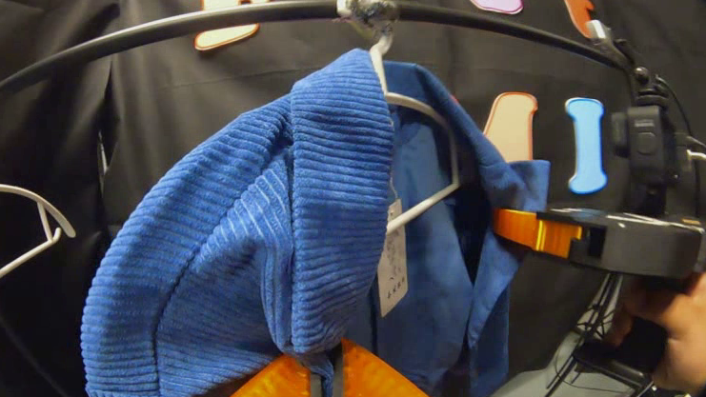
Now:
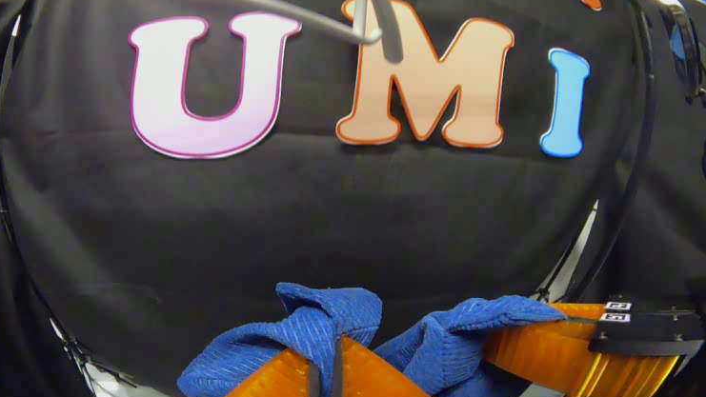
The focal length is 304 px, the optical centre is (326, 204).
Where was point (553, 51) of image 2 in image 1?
[569, 102]
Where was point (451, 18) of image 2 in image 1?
[483, 98]
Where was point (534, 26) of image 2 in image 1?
[549, 82]
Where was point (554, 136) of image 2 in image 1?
[580, 177]
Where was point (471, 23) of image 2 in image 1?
[500, 99]
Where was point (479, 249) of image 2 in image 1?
[532, 281]
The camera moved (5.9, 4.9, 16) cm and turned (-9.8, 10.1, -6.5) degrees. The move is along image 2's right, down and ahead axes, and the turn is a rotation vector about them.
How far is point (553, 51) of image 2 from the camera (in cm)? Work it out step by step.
Same point in image 1: (569, 102)
Lens distortion: too large to triangulate
Depth ~ 44.0 cm
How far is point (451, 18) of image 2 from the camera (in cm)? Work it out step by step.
Same point in image 1: (483, 98)
Lens distortion: too large to triangulate
Depth ~ 41.1 cm
